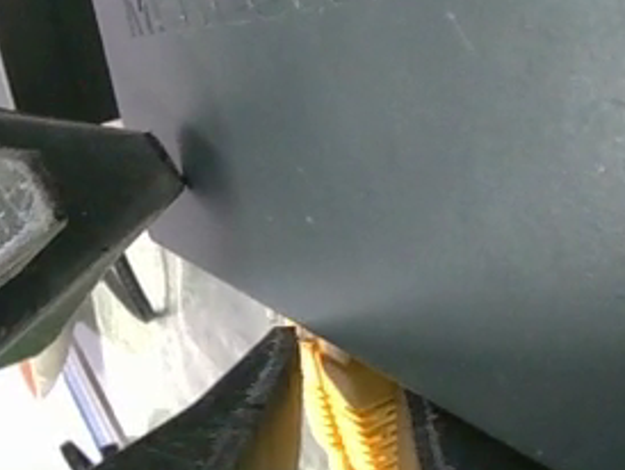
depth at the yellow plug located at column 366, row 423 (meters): 0.15
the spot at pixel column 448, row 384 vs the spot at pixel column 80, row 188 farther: spot at pixel column 80, row 188
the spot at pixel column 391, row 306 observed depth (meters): 0.11
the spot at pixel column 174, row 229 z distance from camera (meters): 0.19
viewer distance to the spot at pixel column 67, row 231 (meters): 0.18
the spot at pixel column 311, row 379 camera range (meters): 0.15
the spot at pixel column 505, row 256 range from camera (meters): 0.08
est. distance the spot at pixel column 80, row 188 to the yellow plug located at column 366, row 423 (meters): 0.07
